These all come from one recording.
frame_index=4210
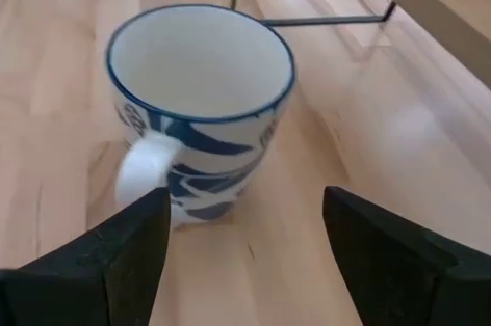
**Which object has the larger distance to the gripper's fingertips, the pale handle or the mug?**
mug

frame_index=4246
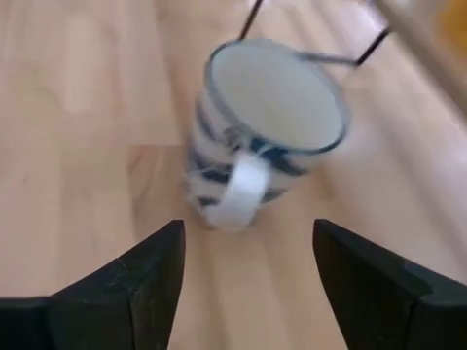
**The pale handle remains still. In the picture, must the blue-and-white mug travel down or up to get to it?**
down

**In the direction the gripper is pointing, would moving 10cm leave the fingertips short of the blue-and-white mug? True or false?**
False

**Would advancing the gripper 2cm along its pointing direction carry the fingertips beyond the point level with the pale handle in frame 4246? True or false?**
False

